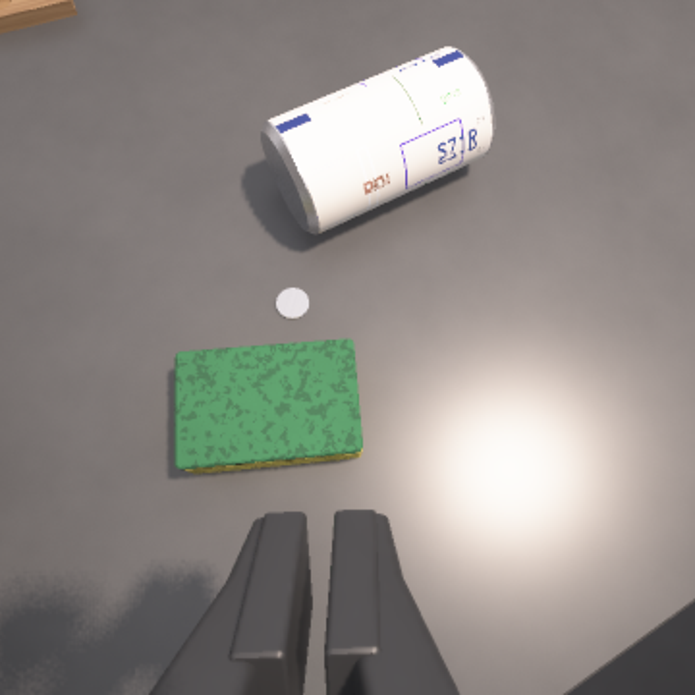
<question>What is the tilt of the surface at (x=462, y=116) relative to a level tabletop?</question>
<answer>around 42°</answer>
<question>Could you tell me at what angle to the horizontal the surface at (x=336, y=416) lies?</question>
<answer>around 0°</answer>
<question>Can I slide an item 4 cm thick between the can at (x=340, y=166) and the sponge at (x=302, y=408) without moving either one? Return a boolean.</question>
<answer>true</answer>
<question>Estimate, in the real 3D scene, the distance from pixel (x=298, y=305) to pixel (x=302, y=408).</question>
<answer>around 7 cm</answer>
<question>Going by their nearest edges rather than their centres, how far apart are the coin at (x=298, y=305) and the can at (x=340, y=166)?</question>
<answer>around 3 cm</answer>
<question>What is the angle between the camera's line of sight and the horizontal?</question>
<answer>around 73°</answer>
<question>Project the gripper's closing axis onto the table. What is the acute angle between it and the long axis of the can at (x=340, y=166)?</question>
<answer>around 28°</answer>
